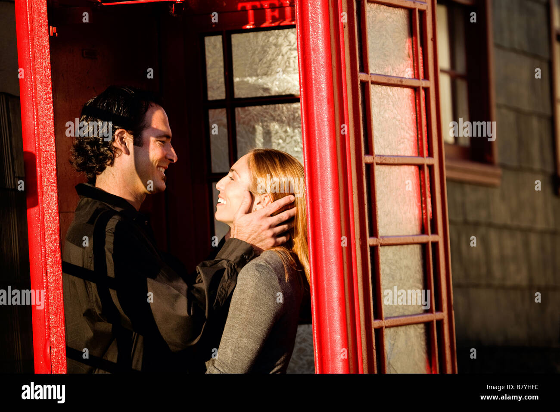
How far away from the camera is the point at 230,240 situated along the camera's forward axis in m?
2.79

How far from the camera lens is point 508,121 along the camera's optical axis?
5711mm

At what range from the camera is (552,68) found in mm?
6086

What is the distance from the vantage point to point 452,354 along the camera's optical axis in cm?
300

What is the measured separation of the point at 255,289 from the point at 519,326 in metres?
4.22

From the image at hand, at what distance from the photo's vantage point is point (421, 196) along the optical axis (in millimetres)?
3004

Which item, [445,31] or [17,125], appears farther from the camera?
[445,31]

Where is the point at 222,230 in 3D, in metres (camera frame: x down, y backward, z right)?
(0.16, -3.84, -0.37)

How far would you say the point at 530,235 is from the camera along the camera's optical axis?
19.6 ft

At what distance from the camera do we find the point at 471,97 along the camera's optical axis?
223 inches

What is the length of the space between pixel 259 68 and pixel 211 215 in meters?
0.99

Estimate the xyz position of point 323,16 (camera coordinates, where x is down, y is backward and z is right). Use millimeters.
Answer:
(-845, -2654, 195)

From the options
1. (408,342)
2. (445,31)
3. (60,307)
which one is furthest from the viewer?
(445,31)

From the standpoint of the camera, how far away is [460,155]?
219 inches

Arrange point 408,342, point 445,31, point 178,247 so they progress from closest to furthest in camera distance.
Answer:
point 408,342, point 178,247, point 445,31

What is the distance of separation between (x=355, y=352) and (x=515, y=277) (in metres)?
3.74

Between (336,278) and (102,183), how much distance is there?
4.21 feet

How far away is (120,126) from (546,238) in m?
4.82

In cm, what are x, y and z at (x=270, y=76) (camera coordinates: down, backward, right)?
(-83, -382, -6)

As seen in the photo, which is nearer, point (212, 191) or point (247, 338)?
point (247, 338)

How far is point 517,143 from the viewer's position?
582 cm

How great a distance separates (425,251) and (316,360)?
2.72 feet
